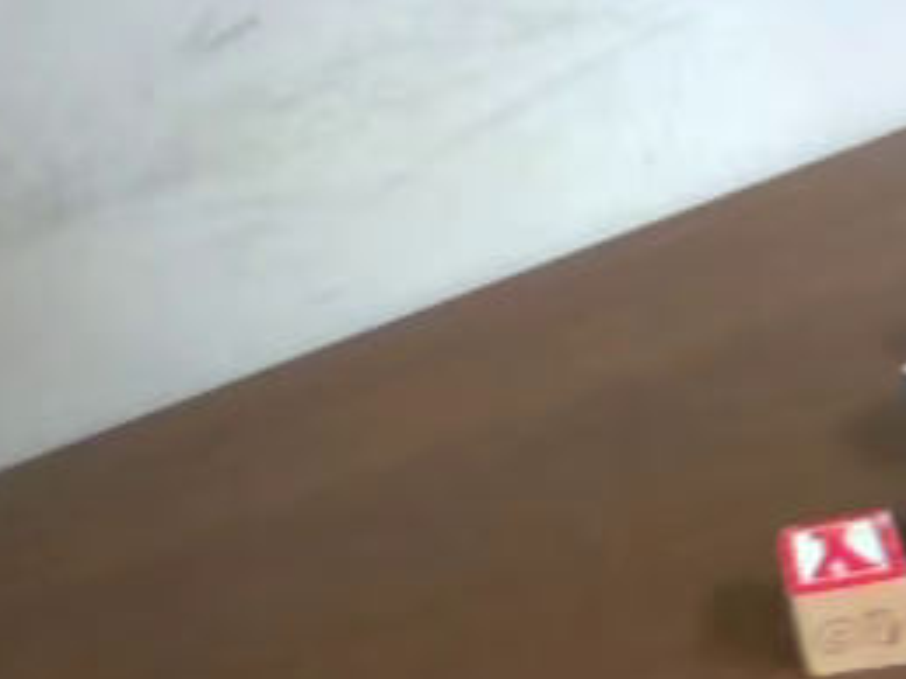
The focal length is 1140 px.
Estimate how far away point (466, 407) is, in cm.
52.0
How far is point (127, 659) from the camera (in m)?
0.452
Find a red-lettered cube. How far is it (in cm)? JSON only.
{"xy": [848, 575], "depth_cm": 30.1}
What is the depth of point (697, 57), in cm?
57.7
